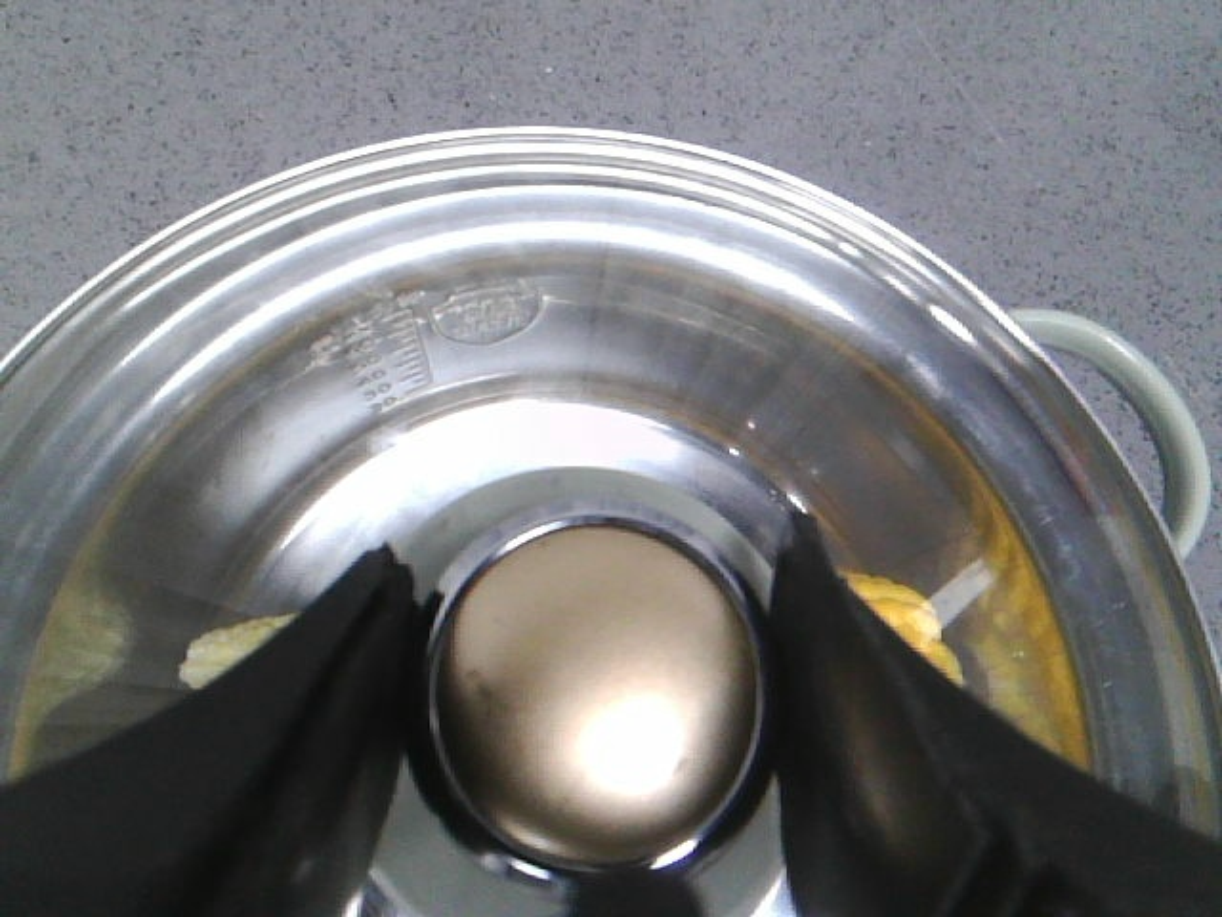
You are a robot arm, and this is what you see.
<question>Where along the depth axis is the steel lid knob, counting from the camera?
A: 19.0 centimeters
B: 10.4 centimeters</question>
<answer>B: 10.4 centimeters</answer>
<question>Tell me if the steel lid knob is wider than 7 centimeters.
A: No
B: Yes</question>
<answer>A: No</answer>
